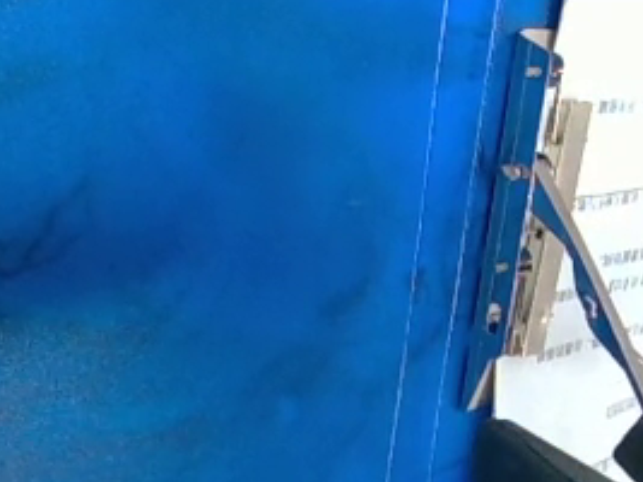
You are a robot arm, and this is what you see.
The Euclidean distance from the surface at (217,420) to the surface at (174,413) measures 1.2 cm.
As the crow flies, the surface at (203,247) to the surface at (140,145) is 2.5 cm.
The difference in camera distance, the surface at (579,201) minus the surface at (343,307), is 5.4 cm.
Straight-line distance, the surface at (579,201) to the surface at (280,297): 10.7 cm.
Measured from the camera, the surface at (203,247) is 18.0 cm away.
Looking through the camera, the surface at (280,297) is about 19.9 cm away.
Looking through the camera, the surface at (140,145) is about 16.5 cm away.
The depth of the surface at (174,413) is 18.6 cm.
